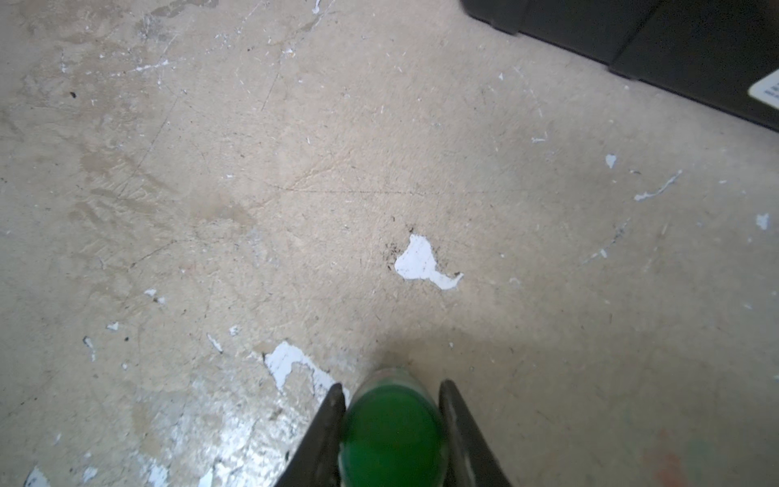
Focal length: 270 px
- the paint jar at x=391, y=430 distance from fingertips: 1.8cm
